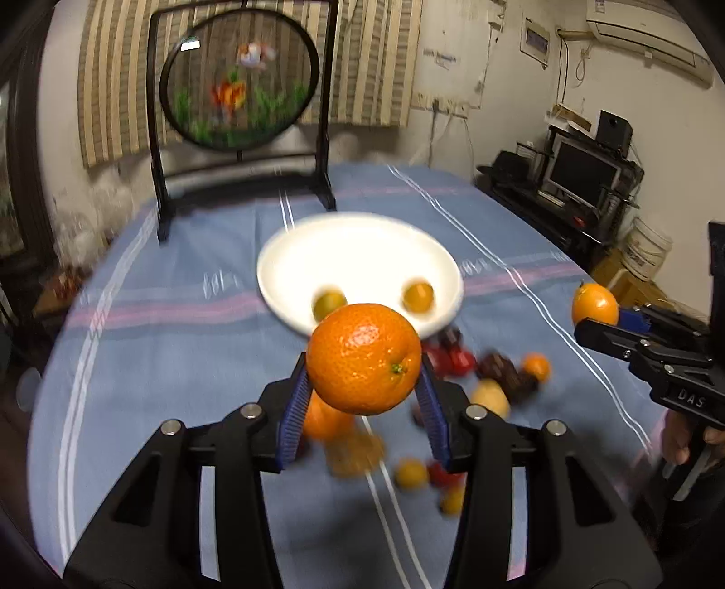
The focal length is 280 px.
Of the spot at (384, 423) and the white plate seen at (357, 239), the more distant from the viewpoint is the white plate seen at (357, 239).
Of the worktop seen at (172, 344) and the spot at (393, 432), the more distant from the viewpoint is the worktop seen at (172, 344).
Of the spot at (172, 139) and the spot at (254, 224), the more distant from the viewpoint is the spot at (172, 139).
